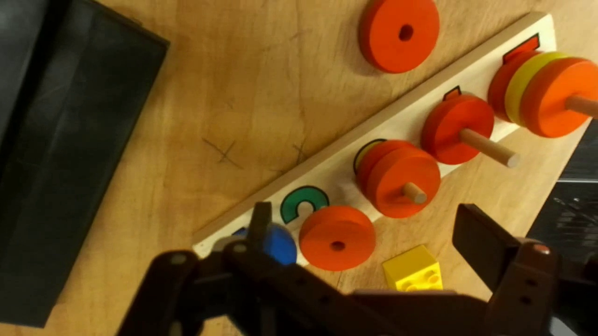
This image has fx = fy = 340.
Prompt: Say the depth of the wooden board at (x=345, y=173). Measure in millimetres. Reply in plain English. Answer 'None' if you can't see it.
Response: 178 millimetres, roughly.

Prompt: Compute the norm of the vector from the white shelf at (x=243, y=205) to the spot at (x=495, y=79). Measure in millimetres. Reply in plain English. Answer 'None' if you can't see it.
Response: None

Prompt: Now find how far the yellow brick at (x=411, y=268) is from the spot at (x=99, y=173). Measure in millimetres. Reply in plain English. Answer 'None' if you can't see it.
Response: Estimated: 186 millimetres.

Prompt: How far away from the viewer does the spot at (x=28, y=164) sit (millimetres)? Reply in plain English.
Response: About 136 millimetres from the camera.

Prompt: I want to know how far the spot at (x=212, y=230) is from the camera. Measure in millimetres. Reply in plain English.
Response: That's 178 millimetres.

